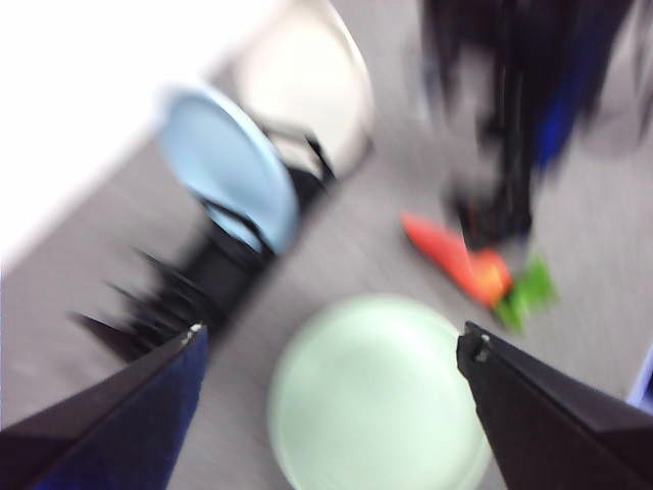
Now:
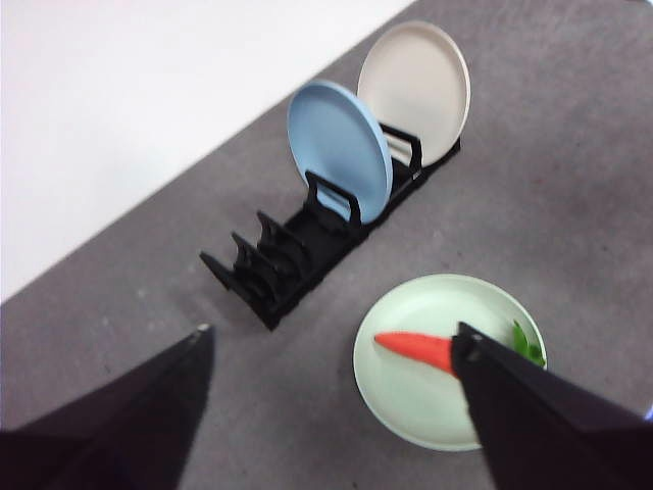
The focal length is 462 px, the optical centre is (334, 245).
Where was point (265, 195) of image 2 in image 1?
[163, 228]
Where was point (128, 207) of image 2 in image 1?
[4, 263]
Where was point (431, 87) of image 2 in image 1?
[328, 82]
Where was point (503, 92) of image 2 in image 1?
[414, 77]
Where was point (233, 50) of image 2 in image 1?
[101, 63]
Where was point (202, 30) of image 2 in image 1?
[56, 45]
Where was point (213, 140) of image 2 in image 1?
[99, 169]
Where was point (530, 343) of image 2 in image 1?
hidden
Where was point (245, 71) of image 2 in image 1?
[122, 86]
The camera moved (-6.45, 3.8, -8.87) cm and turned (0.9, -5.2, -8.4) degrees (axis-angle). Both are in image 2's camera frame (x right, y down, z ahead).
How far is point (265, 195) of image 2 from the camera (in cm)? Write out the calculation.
In image 1: (163, 228)
Lens distortion: small
With the camera's turn undone = (163, 228) rotated by (-0.9, 5.2, 8.4) degrees = (213, 215)
Disparity in x = 213 - 265 = -52 px
Pixels from centre = 213 - 334 = -121 px
Depth = (focal length * move right - pixels from centre * move ahead) / disparity = (462 * (-6.45) - (-121) * (-8.87)) / (-52) = (-2979.9 - 1073.27) / (-52) = -4053.17 / (-52) = 77.9 cm
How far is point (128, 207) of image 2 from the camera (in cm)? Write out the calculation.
In image 1: (4, 263)
Lens distortion: small
With the camera's turn undone = (4, 263) rotated by (-0.9, 5.2, 8.4) degrees = (64, 226)
Disparity in x = 64 - 128 = -64 px
Pixels from centre = 64 - 334 = -270 px
Depth = (focal length * move right - pixels from centre * move ahead) / disparity = (462 * (-6.45) - (-270) * (-8.87)) / (-64) = (-2979.9 - 2394.9) / (-64) = -5374.8 / (-64) = 84.0 cm
